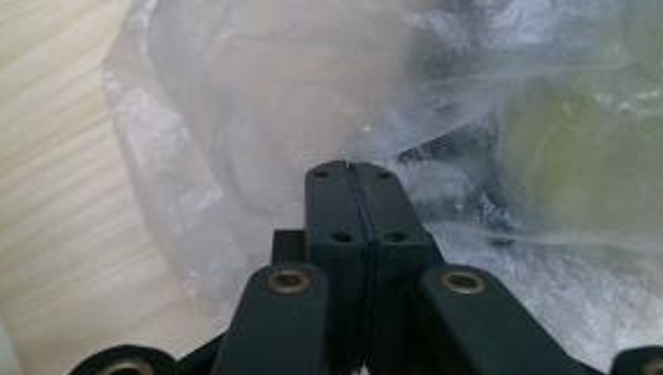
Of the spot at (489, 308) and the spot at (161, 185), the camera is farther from the spot at (161, 185).
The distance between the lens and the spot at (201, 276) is 15.3 cm.
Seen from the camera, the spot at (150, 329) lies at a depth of 14.6 cm.
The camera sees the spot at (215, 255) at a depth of 15.6 cm.
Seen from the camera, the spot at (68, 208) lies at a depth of 15.8 cm.
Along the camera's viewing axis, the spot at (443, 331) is 6.7 cm out.
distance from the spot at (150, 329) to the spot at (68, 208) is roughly 4.8 cm
